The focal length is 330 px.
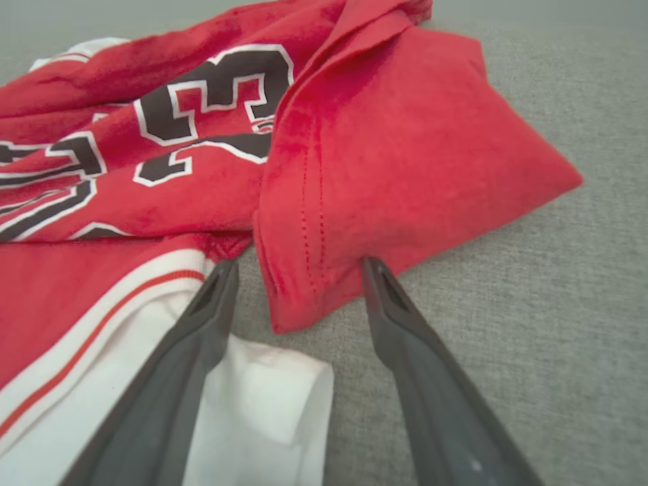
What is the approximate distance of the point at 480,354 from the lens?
10.7 centimetres

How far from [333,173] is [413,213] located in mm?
27

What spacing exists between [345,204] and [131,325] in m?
0.07

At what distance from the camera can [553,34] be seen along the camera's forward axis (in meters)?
0.21

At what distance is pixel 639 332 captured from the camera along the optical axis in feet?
0.36

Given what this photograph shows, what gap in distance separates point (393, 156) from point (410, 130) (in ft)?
0.04

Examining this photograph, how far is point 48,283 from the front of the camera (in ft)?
0.39

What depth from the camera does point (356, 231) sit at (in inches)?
4.05

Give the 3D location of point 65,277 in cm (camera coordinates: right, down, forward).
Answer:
(-10.0, 1.4, 11.9)

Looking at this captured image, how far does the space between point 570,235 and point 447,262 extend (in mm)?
46

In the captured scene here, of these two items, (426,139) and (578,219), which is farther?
(578,219)

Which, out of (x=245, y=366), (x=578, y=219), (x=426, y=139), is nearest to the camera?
(x=245, y=366)

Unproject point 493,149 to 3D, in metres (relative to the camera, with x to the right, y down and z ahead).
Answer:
(0.051, -0.028, 0.106)

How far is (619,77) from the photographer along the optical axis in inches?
7.13

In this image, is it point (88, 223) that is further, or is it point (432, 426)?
point (88, 223)

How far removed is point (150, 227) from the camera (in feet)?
0.39

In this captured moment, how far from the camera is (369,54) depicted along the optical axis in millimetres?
128

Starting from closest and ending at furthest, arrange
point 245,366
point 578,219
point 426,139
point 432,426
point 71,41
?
point 432,426
point 245,366
point 426,139
point 578,219
point 71,41

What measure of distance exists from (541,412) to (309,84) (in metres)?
0.12

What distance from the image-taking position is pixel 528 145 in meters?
0.10

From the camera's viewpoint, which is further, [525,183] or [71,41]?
[71,41]

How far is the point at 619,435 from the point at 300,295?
95 millimetres

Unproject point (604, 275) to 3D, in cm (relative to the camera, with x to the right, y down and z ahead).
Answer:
(9.3, 1.1, 12.0)
